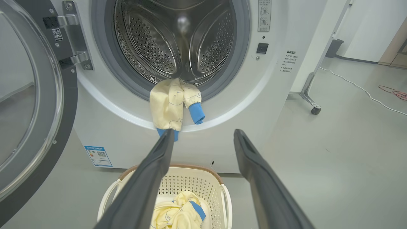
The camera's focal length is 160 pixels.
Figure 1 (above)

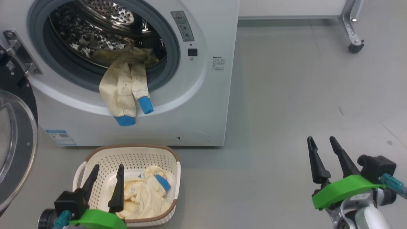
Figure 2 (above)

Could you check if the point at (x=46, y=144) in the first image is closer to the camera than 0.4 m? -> Yes.
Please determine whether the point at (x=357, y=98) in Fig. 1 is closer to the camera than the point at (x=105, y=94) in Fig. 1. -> No.
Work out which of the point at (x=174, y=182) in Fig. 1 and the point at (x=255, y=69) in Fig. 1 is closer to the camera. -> The point at (x=255, y=69) in Fig. 1.
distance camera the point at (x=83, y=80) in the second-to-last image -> 0.377 m.
